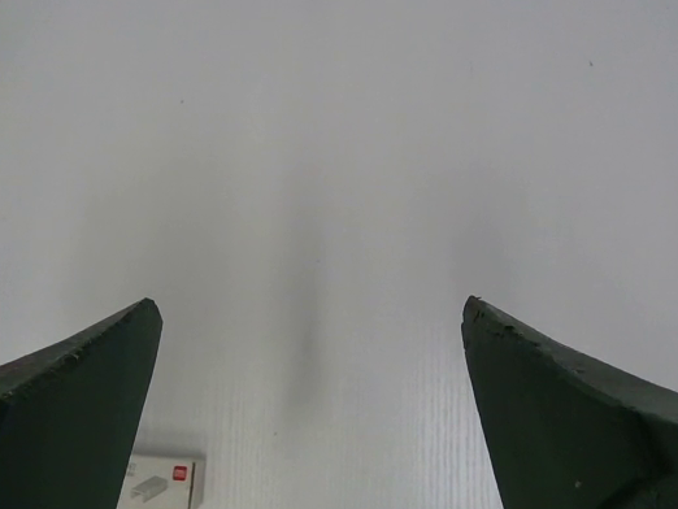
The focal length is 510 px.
Operator: Guess how far the small white staple box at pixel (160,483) is from the lens. Round it.
Robot: 0.32m
Operator: Would you say the small white staple box is left or right of the gripper?
Robot: left
